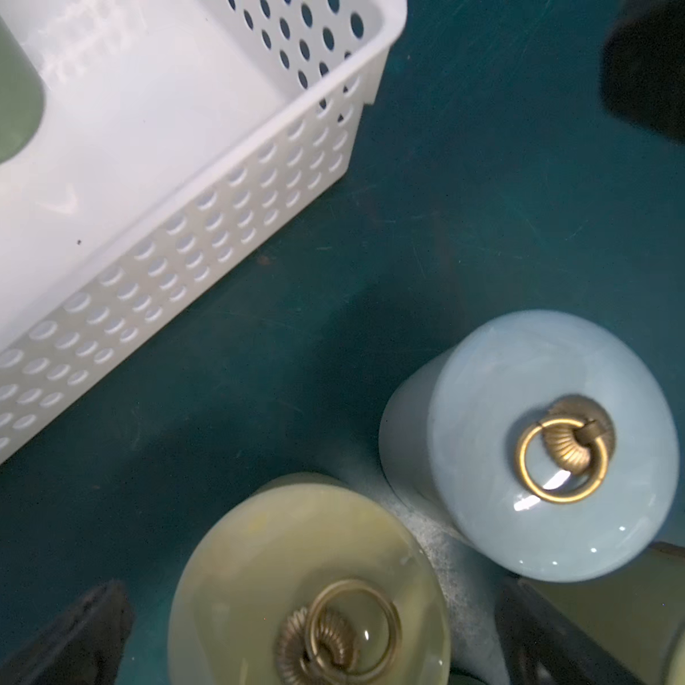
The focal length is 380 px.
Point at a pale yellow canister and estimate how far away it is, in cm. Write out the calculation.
Position in the image: (294, 557)
Edges: (180, 579), (438, 579)
Span in pixels = 438 − 180 = 258 px
Physical span ≈ 7.2 cm
Distance from the camera = focal length × physical span ÷ span in pixels = 380 × 7.2 ÷ 258 = 10.6 cm
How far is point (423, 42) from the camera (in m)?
0.23
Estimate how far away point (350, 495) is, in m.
0.11
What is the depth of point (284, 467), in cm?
19.6
